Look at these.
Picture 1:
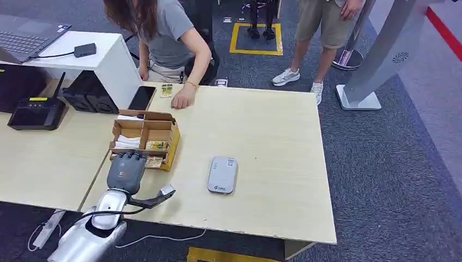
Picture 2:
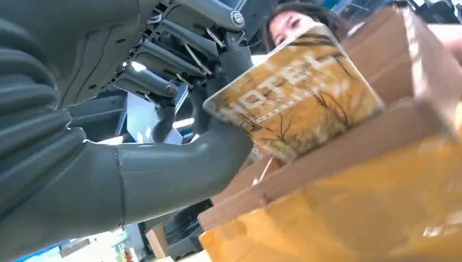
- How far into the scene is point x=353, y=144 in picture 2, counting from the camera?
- 3.7 inches
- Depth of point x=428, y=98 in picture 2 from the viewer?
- 3.0 inches
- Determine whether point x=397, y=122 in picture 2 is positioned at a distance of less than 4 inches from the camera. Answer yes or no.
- yes
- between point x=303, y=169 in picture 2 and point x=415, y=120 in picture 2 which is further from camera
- point x=303, y=169 in picture 2
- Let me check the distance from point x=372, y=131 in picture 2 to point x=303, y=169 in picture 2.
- 1.3 inches
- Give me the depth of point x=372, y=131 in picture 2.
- 3.5 inches
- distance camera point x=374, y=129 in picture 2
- 3.5 inches
